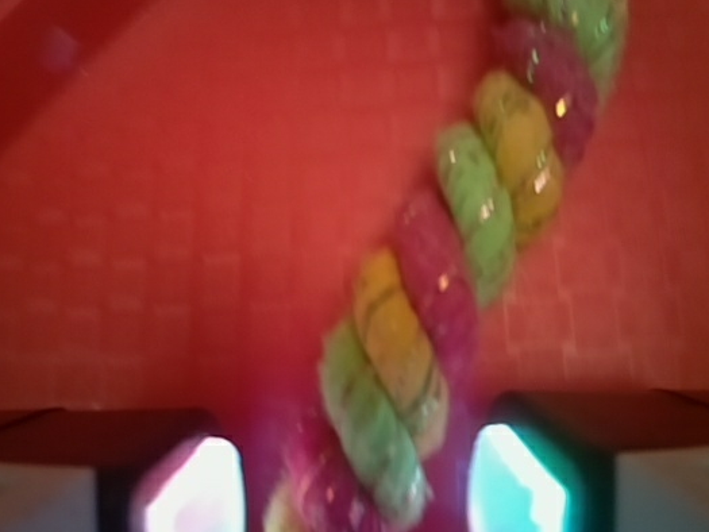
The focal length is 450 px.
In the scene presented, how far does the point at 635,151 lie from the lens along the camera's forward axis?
0.289 feet

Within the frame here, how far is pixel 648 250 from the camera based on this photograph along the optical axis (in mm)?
86

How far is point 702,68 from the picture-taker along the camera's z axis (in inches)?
3.54

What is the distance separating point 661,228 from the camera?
86 millimetres

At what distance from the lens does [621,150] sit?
88 millimetres

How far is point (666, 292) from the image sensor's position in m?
0.084

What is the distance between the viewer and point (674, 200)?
0.087 meters
